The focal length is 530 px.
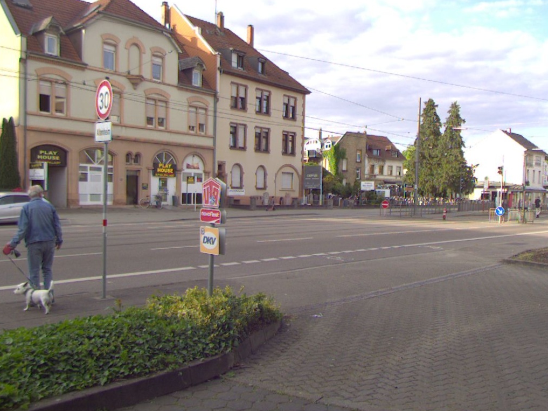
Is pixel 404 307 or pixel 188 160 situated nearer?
pixel 404 307

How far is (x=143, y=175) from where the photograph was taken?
39781 millimetres

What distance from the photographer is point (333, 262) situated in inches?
530

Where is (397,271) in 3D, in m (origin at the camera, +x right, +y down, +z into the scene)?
(2.77, 1.43, 11.79)

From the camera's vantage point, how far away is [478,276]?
35.9 feet

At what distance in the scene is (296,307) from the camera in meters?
8.18

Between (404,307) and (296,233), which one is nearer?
(404,307)

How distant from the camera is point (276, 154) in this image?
51.1 metres

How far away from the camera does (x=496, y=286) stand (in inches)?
381

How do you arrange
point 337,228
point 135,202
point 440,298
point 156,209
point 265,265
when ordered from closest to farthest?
point 440,298 < point 265,265 < point 337,228 < point 156,209 < point 135,202

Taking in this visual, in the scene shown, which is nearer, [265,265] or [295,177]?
[265,265]

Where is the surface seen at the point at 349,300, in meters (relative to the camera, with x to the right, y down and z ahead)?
(1.24, 1.49, 8.62)

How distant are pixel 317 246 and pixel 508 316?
9.66 meters

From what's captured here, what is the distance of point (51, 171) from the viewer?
120 ft

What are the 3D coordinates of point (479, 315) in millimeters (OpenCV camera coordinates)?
(2893, 1493, 7399)

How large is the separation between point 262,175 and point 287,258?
36.2 metres

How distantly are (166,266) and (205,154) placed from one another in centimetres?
3290

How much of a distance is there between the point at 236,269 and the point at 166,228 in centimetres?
997

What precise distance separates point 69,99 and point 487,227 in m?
26.9

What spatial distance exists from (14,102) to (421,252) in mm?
27315

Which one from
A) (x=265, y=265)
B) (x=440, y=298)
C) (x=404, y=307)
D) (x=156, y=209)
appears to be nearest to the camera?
(x=404, y=307)

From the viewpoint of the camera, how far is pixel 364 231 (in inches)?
885

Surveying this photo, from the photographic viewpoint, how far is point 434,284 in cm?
1011
